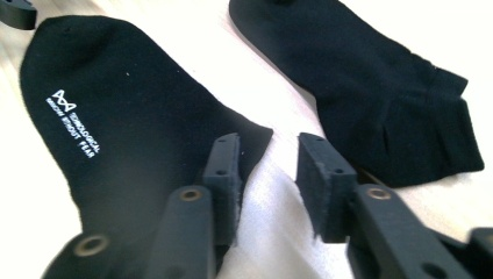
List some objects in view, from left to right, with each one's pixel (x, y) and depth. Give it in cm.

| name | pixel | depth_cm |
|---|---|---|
| black plastic part | [92, 255] | 6.3 |
| black sock | [126, 127] | 13.6 |
| black plastic part | [183, 245] | 6.2 |
| black plastic part | [221, 177] | 8.5 |
| black plastic part | [326, 181] | 8.7 |
| black plastic part | [401, 247] | 6.0 |
| black sock | [402, 119] | 14.2 |

